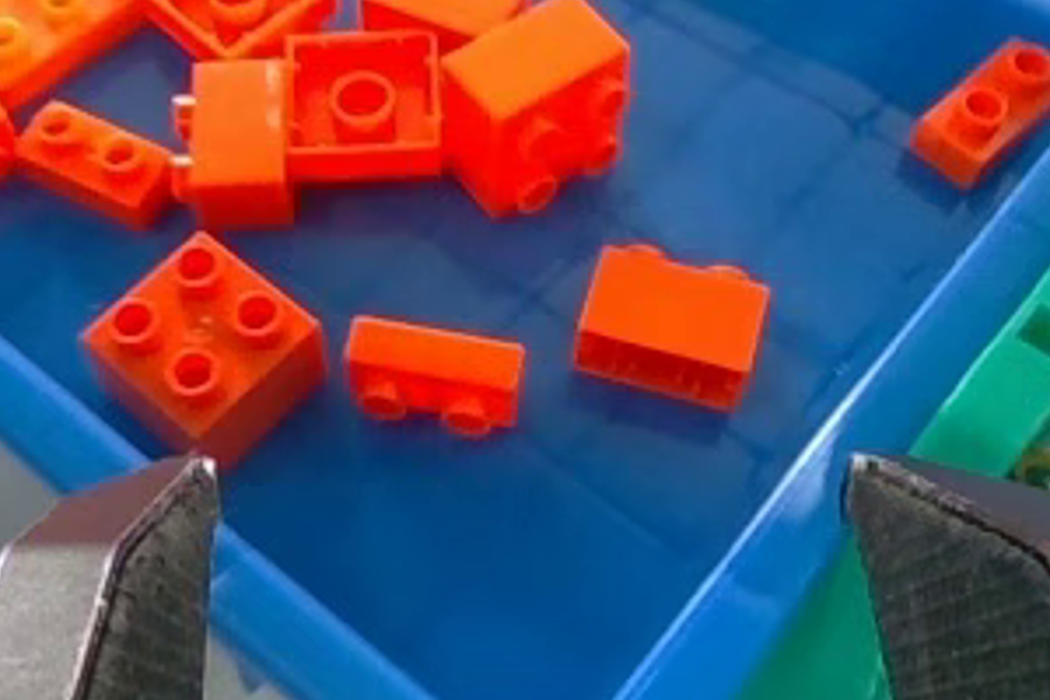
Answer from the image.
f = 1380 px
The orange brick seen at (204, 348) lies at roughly 229 mm from the camera.
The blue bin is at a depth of 220 mm.
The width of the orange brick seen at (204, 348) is 32 mm.
